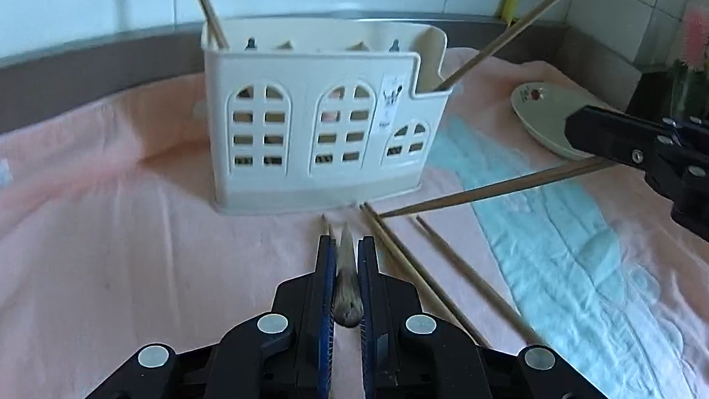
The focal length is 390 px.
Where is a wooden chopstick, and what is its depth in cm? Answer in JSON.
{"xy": [588, 165], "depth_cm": 15.7}
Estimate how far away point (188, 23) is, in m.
0.331
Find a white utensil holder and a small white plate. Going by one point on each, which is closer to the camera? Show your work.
White utensil holder: at (324, 111), depth ≈ 26.9 cm
Small white plate: at (543, 106), depth ≈ 52.7 cm
Depths: 26.9 < 52.7
Answer: white utensil holder
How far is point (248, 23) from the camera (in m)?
0.276
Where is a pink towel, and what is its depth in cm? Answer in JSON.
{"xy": [81, 236], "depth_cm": 25.0}
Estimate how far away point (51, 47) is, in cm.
26.8
